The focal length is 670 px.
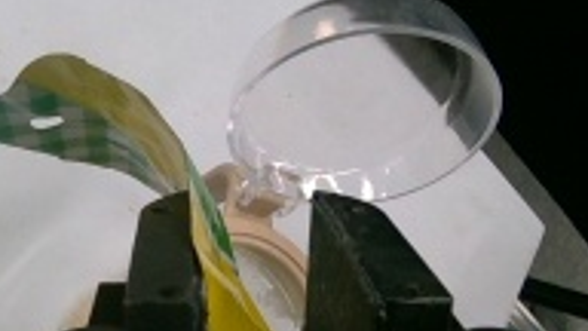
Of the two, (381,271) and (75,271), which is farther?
(75,271)

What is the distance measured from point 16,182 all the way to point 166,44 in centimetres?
12.1

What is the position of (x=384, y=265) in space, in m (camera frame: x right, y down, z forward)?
(0.011, 0.013, 0.088)

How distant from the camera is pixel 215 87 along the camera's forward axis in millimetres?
373

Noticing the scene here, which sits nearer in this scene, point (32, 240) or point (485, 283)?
point (32, 240)

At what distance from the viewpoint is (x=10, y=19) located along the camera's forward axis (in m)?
0.311

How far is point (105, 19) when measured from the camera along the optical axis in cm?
34.6

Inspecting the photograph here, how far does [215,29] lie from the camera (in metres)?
0.390

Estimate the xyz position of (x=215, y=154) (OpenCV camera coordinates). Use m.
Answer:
(-0.042, -0.006, 0.356)

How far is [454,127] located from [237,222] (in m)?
0.078

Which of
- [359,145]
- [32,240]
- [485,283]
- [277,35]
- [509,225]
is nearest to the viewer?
[277,35]

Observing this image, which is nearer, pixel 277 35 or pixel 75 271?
pixel 277 35

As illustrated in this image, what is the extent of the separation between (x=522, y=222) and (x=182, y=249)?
441mm

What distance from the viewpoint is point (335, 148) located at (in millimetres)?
233

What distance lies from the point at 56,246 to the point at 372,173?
0.468 ft

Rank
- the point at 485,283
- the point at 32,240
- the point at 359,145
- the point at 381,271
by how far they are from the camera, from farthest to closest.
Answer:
1. the point at 485,283
2. the point at 32,240
3. the point at 359,145
4. the point at 381,271

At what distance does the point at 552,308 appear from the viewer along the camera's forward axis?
1445 mm

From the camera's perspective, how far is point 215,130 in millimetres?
362

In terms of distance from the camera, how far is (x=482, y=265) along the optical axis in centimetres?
45.2

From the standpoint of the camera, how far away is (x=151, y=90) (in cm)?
34.6

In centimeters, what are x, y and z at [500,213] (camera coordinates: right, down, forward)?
(14.0, 3.4, 48.4)

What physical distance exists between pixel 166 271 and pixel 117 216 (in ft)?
0.764

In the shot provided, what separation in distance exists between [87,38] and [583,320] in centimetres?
144.1
